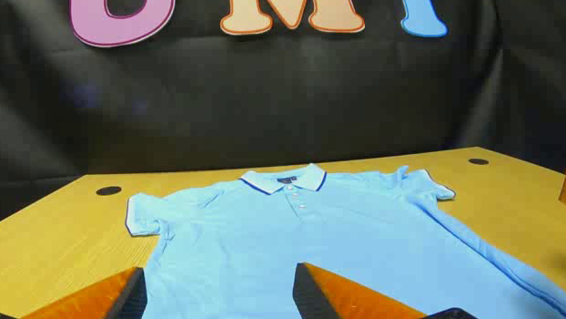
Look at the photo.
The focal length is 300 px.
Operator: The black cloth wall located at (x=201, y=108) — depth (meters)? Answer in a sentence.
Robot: In this image, the depth of the black cloth wall located at (x=201, y=108) is roughly 0.604 m.
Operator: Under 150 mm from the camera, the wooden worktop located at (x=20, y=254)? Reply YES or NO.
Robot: NO
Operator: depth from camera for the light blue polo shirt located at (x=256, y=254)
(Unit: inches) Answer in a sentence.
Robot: The camera sees the light blue polo shirt located at (x=256, y=254) at a depth of 11.5 in.
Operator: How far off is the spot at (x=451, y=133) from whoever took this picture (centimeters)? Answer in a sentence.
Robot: The depth of the spot at (x=451, y=133) is 72.6 cm.
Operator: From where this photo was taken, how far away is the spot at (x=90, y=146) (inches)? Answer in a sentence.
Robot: The camera is separated from the spot at (x=90, y=146) by 22.8 in.
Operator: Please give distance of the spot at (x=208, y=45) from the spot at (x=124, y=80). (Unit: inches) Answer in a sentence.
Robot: The spot at (x=124, y=80) lies at a distance from the spot at (x=208, y=45) of about 8.3 in.
